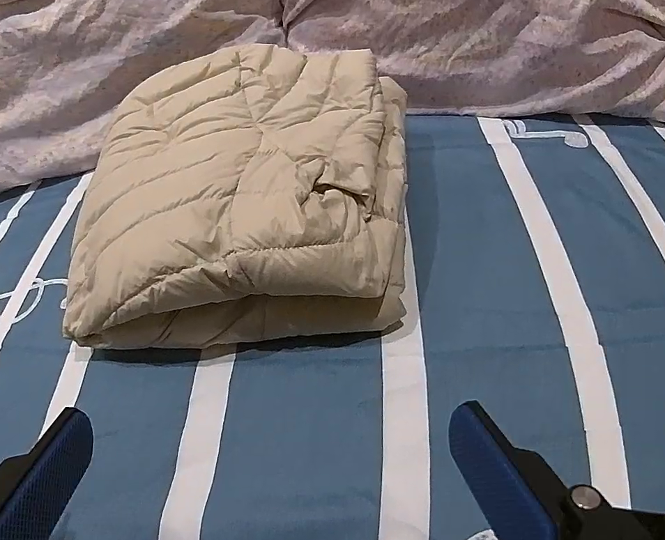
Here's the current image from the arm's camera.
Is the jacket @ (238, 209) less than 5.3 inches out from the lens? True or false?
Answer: false
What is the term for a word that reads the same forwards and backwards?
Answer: A palindrome
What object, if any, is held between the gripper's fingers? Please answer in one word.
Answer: Nothing
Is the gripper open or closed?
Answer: It is open.
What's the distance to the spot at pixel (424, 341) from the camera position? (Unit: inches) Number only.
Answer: 11.2
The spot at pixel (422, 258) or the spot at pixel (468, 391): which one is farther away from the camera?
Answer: spot at pixel (422, 258)
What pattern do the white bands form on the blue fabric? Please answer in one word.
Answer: Stripes
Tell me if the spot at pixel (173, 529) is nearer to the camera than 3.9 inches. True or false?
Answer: false
